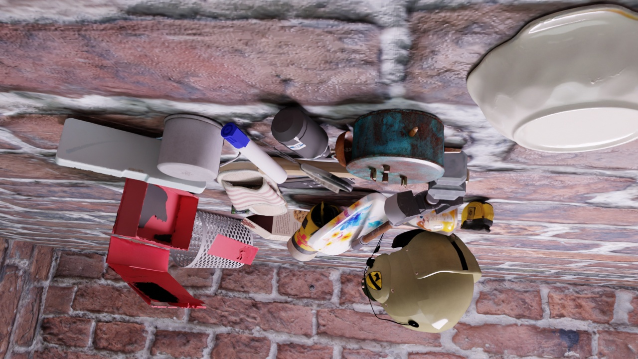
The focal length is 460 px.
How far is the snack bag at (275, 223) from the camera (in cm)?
118.0
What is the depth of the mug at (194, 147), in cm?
62.6
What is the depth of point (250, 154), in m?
0.639
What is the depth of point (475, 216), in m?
0.893
